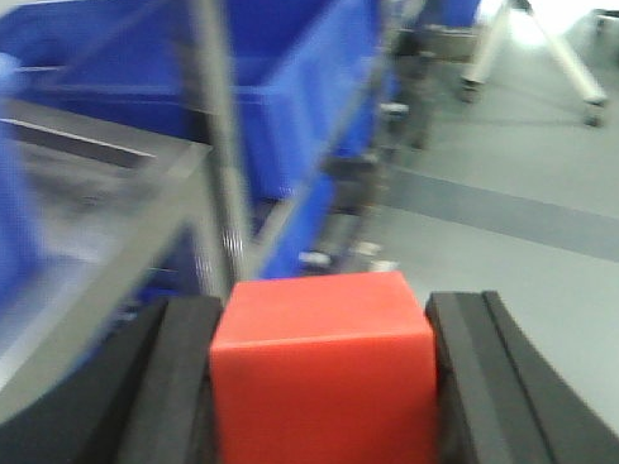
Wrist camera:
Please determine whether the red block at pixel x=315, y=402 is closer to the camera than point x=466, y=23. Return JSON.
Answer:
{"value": true}
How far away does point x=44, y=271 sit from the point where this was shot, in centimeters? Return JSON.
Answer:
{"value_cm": 48.1}
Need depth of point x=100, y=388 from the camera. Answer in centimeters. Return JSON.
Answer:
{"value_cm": 8.5}
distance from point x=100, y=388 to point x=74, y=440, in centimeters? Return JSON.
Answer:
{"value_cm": 1.3}
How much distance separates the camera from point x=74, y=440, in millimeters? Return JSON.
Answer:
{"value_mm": 73}
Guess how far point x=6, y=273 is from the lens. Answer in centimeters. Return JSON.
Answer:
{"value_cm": 45.5}
